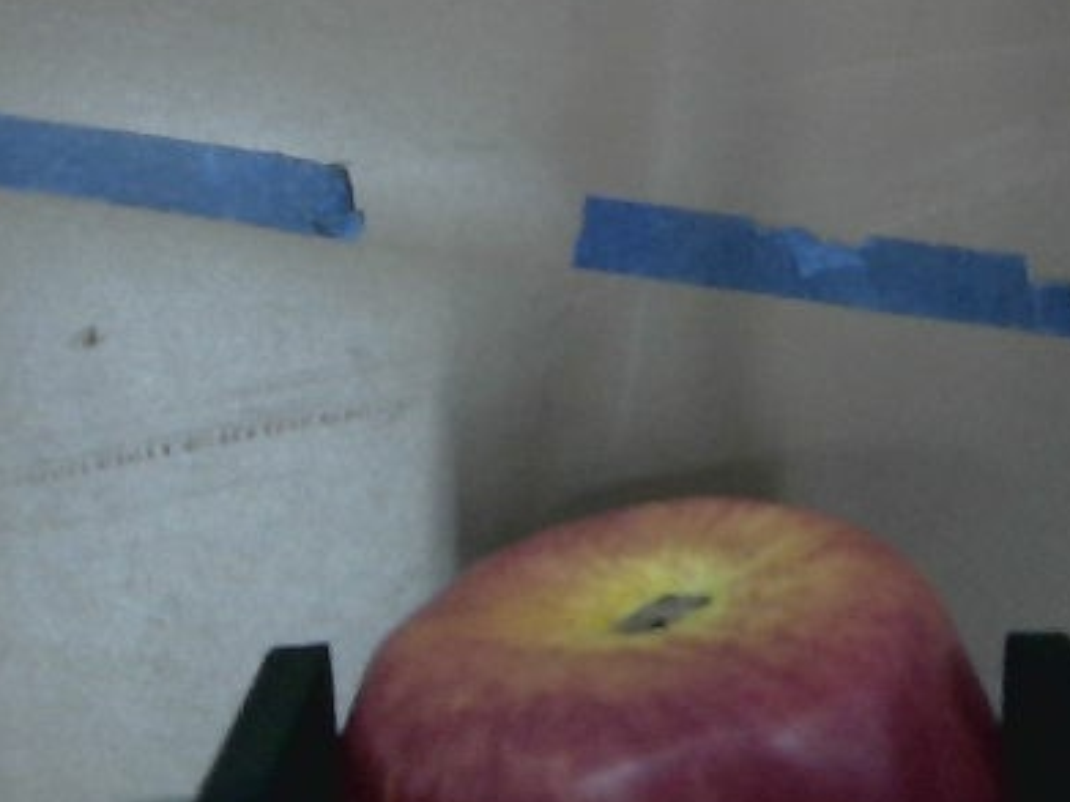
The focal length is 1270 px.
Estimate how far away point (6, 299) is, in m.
0.177
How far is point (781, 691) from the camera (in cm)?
12.6
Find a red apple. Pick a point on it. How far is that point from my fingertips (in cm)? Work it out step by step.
Where the fingertips would meet: at (662, 682), depth ≈ 16.0 cm
Red apple: at (688, 688), depth ≈ 12.7 cm
Ahead = object depth - fingertip depth = 12.7 - 16.0 = -3.3 cm
Right of the fingertips ≈ 0.0 cm
Down from the fingertips ≈ -1.1 cm
Straight-line distance = sqrt(ahead^2 + right^2 + down^2) = sqrt((-3.3)^2 + 0.0^2 + (-1.1)^2) = 3.5 cm
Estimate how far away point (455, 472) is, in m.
0.176
